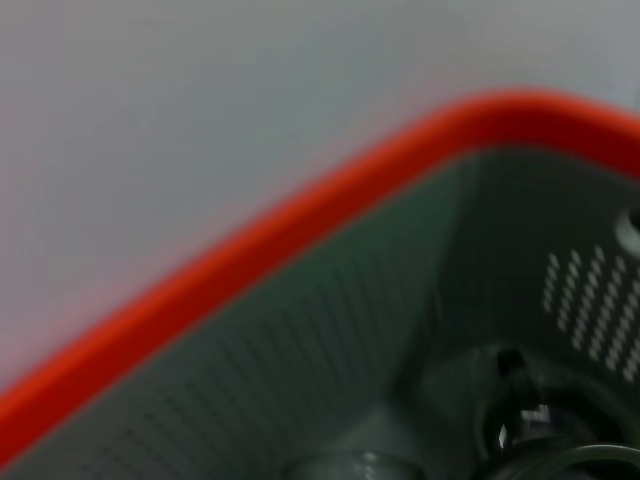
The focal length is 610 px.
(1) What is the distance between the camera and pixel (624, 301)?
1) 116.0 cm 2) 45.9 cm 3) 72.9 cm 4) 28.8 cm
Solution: 4) 28.8 cm
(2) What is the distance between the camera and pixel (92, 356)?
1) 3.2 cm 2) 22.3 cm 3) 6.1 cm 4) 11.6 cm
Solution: 2) 22.3 cm
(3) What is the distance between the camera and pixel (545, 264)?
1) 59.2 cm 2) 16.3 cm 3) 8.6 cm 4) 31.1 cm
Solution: 4) 31.1 cm
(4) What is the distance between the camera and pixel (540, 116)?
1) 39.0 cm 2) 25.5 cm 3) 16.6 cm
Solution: 2) 25.5 cm
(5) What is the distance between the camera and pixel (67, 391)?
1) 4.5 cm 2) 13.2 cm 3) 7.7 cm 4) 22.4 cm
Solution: 4) 22.4 cm
